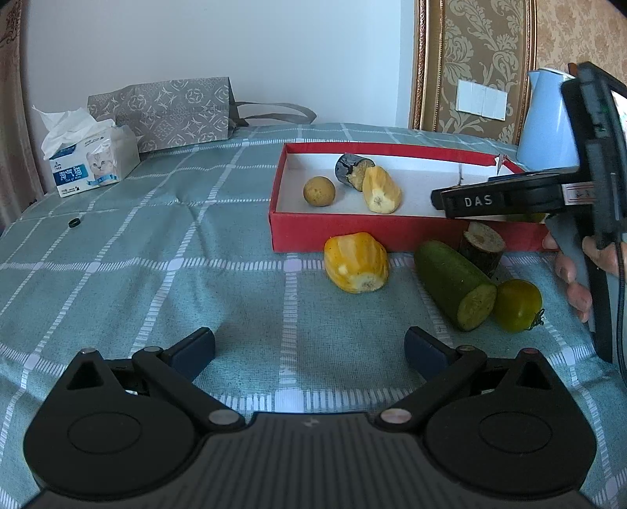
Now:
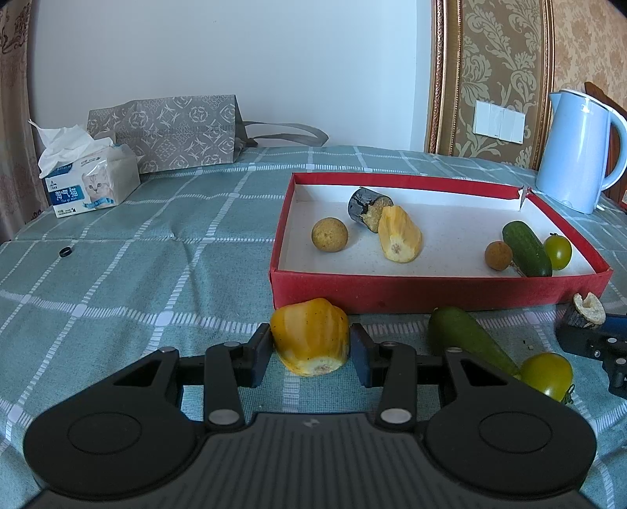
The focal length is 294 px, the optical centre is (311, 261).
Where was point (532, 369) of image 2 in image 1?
[504, 294]
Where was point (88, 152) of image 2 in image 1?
[92, 132]
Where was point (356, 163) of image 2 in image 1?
[342, 137]
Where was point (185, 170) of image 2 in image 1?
[183, 147]
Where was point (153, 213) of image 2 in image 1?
[155, 185]
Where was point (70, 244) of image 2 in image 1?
[78, 216]
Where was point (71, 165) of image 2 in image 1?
[74, 146]
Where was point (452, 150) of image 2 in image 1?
[435, 126]
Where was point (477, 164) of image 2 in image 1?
[459, 139]
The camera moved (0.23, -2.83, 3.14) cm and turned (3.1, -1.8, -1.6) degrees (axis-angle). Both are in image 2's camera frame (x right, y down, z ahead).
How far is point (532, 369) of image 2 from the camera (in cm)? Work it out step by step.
In image 1: (504, 294)
Lens distortion: too large to triangulate
Estimated depth ≈ 11.7 cm
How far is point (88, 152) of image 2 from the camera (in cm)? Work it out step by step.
In image 1: (92, 132)
Lens distortion: too large to triangulate
Estimated depth ≈ 30.4 cm
